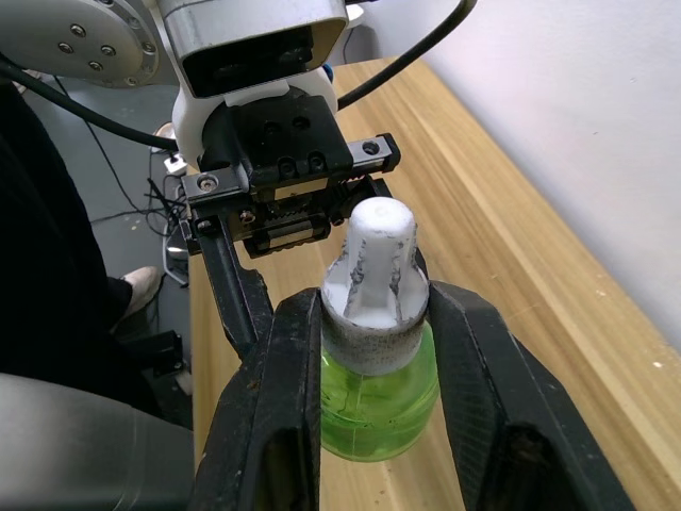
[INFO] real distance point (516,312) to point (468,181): 135 mm
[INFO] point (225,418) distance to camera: 61 mm
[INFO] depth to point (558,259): 295 mm
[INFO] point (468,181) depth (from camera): 359 mm
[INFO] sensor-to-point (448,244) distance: 312 mm
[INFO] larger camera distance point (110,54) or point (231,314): Point (110,54)
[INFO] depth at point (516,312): 269 mm
